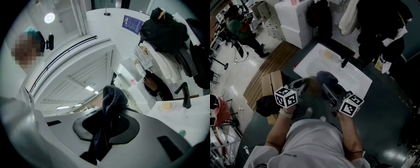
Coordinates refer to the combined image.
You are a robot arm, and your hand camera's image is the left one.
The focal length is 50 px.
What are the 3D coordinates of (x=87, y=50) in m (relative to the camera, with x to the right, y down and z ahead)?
(-0.575, -0.973, 1.263)

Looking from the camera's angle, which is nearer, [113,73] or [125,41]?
[125,41]

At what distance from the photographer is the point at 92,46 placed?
1.309 meters

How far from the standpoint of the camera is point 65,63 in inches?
44.62

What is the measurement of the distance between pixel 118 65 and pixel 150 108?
1.783 meters

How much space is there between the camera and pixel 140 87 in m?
0.955

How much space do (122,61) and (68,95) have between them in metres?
3.441

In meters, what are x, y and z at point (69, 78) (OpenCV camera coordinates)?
(-1.412, -0.183, 1.611)

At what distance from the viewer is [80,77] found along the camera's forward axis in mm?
2147

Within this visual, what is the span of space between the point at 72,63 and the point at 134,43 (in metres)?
1.620

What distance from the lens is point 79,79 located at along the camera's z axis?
7.414ft

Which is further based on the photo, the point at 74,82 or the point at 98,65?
the point at 98,65

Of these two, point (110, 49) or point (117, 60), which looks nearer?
point (110, 49)

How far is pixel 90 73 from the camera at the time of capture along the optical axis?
241.5cm

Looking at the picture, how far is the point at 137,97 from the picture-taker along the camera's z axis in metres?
1.134

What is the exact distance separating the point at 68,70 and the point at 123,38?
1749mm

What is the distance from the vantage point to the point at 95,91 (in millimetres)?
5077
